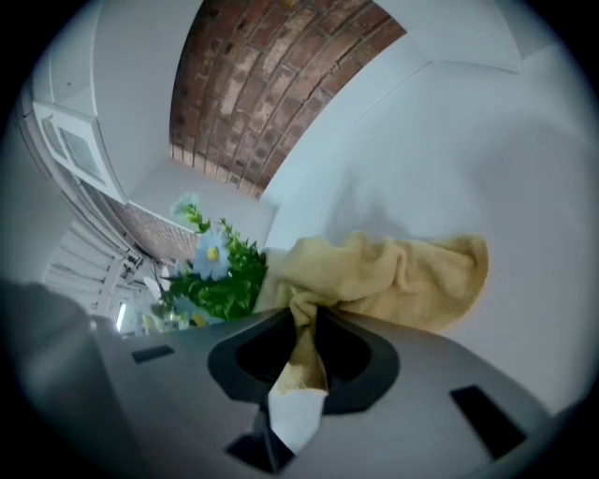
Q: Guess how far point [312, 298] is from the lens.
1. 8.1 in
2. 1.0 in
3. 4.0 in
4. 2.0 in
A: 3. 4.0 in
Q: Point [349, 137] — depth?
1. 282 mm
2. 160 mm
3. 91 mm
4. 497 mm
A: 1. 282 mm
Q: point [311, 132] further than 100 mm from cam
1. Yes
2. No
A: 1. Yes
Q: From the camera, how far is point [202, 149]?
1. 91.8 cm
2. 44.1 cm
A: 2. 44.1 cm
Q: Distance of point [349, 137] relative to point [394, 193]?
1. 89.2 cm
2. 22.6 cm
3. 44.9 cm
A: 2. 22.6 cm
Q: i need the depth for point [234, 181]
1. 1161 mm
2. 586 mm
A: 2. 586 mm
